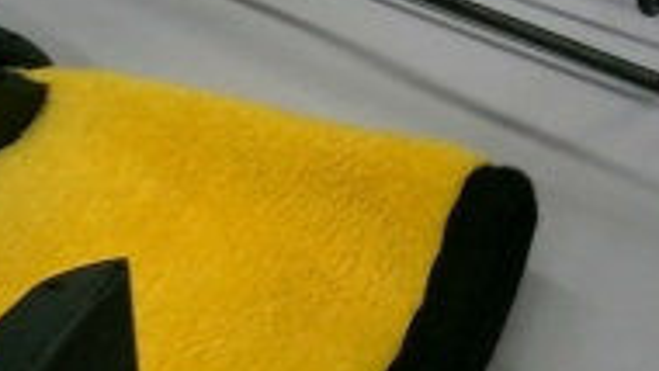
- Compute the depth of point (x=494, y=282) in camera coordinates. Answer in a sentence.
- Judging by eye, point (x=494, y=282) is 14.3 cm from the camera.
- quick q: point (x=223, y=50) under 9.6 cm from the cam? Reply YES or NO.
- NO.
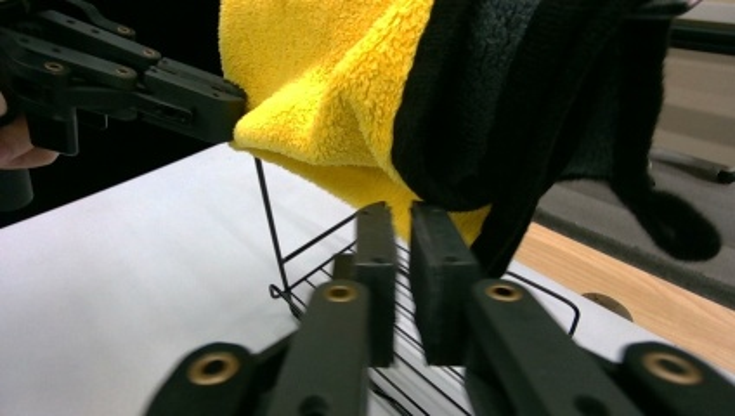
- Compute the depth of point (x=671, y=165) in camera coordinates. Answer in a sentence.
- Judging by eye, point (x=671, y=165) is 163.5 cm from the camera.
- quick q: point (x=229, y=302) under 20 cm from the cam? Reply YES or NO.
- NO.
